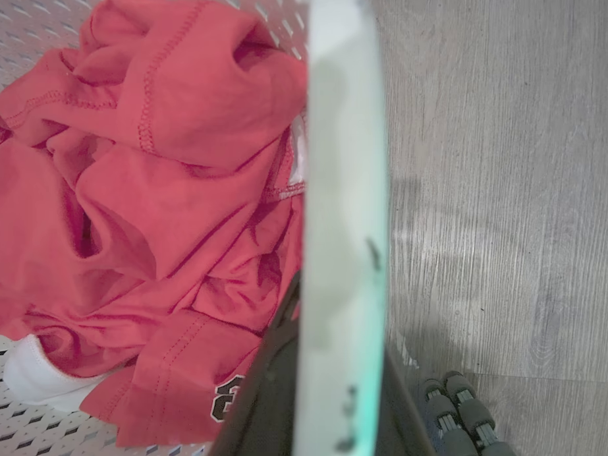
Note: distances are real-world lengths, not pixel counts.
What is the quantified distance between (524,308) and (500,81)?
0.795 ft

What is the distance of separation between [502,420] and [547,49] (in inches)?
15.66

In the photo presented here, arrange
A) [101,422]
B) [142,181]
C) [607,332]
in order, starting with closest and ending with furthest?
[142,181], [101,422], [607,332]

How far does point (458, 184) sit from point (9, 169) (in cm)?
35.7

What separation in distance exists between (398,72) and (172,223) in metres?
0.314

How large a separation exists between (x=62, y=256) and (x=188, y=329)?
65mm

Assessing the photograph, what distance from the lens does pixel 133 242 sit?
0.483ft

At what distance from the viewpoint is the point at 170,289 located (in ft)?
0.516

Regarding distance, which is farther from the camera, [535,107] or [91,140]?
[535,107]

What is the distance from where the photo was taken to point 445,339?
0.339 meters

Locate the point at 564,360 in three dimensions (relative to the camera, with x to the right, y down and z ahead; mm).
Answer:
(272, 139, 324)

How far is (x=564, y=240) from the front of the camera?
322mm

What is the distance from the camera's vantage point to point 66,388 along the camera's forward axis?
0.539ft

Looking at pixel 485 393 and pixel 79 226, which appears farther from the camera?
pixel 485 393

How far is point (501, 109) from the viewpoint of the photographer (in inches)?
13.10

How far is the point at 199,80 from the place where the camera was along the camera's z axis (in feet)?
0.369

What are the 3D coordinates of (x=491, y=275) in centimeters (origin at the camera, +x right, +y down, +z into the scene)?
(19.7, 5.0, 33.4)

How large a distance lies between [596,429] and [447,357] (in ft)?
0.579

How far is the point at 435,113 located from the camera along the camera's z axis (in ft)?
1.129

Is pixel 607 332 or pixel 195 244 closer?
pixel 195 244

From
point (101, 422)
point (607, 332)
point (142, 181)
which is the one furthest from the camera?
point (607, 332)

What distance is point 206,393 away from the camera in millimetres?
148

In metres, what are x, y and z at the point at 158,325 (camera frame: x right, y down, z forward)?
(-0.071, 0.048, 0.163)
